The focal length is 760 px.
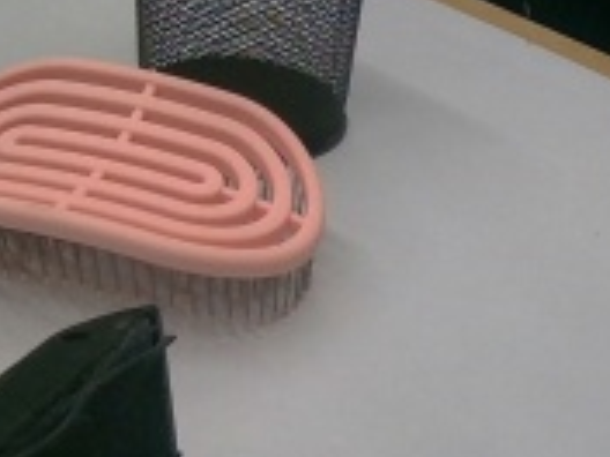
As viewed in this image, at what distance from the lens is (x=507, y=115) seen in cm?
35.7

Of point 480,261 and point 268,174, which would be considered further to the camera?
point 480,261

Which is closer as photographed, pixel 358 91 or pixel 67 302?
pixel 67 302

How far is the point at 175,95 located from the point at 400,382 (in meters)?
0.112

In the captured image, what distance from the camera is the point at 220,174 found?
22.0 centimetres

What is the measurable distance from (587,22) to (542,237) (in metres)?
1.889

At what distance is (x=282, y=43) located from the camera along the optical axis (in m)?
0.273

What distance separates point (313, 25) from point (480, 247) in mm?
97

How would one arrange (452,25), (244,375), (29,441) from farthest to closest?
(452,25) > (244,375) > (29,441)

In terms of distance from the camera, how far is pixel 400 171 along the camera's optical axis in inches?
11.89

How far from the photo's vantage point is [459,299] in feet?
0.790

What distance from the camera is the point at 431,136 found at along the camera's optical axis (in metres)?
0.331

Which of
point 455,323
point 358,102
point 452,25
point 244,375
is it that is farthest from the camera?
point 452,25

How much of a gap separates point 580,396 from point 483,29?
298mm

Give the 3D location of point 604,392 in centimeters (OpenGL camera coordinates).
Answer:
(8.9, -4.9, -21.1)

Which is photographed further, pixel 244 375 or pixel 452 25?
pixel 452 25

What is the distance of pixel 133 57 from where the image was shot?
35.5cm

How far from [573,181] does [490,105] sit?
0.069 m

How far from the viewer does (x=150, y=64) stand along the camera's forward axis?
0.292 meters

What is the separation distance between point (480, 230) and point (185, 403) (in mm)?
131

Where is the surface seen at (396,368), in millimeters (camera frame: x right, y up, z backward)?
(27, -40, -212)

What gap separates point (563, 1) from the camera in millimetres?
1999

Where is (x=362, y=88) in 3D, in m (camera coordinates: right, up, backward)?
(0.028, 0.066, -0.362)
